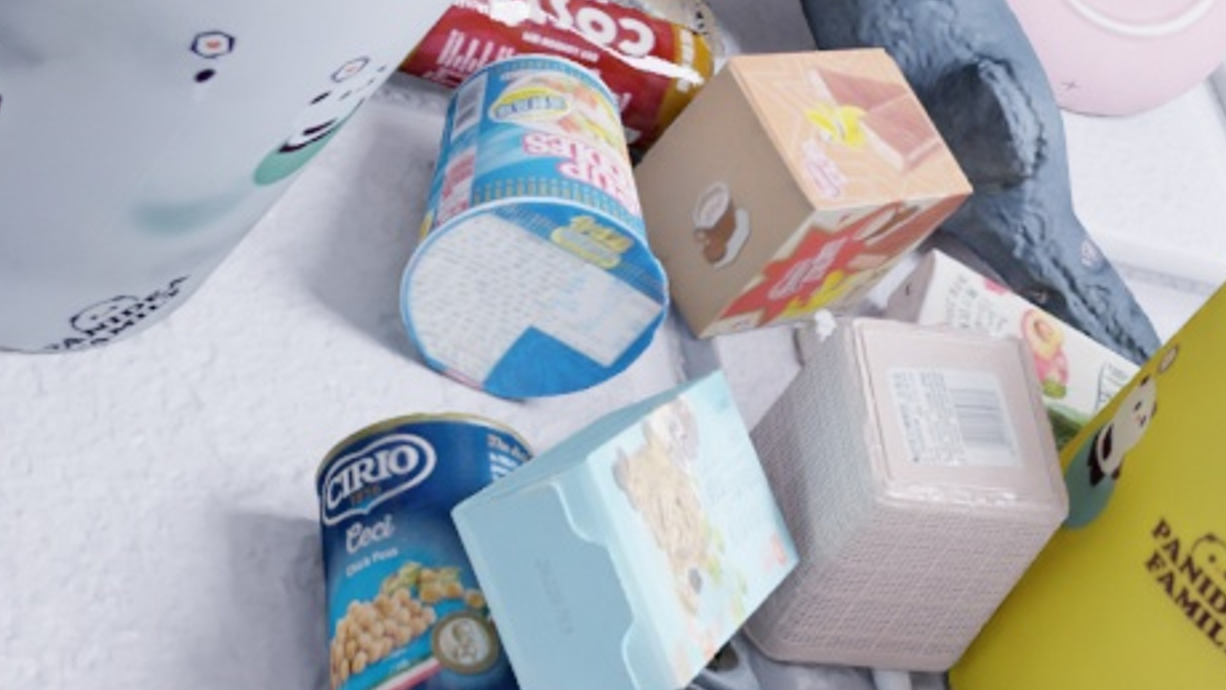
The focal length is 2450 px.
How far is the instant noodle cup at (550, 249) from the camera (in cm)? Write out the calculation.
Edge pixels: (533, 54), (533, 398)
Physical size ≈ 13.2 cm
Apparent size = 398 − 54 = 344 px
Distance from the camera = focal length × physical size ÷ apparent size = 2450 × 13.2 ÷ 344 = 94.0 cm
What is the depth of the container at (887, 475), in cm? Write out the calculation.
Edge pixels: (905, 323), (905, 673)
Physical size ≈ 12.9 cm
Apparent size = 673 − 323 = 350 px
Distance from the camera = focal length × physical size ÷ apparent size = 2450 × 12.9 ÷ 350 = 90.3 cm
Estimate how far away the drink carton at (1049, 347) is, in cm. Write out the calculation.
Edge pixels: (913, 263), (1103, 403)
Physical size ≈ 10.1 cm
Apparent size = √((1103 − 913)² + (403 − 263)²) = 236 px
Distance from the camera = focal length × physical size ÷ apparent size = 2450 × 10.1 ÷ 236 = 104.9 cm
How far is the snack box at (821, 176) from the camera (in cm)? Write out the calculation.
Edge pixels: (658, 260), (920, 103)
Physical size ≈ 12.6 cm
Apparent size = √((920 − 658)² + (260 − 103)²) = 305 px
Distance from the camera = focal length × physical size ÷ apparent size = 2450 × 12.6 ÷ 305 = 101.2 cm
